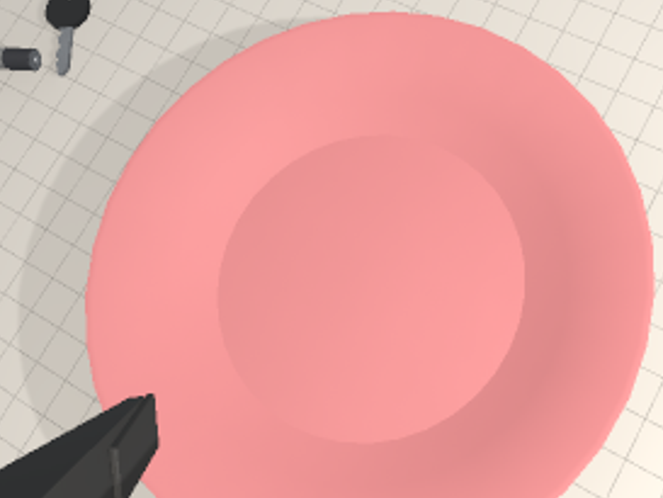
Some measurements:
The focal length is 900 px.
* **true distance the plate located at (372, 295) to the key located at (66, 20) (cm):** 20.7
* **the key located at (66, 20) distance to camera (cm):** 43.8
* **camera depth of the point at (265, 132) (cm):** 38.6
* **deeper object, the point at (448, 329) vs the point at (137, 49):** point at (137, 49)
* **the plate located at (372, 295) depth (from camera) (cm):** 35.9
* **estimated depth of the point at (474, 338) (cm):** 34.4
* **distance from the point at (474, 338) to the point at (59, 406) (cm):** 17.4
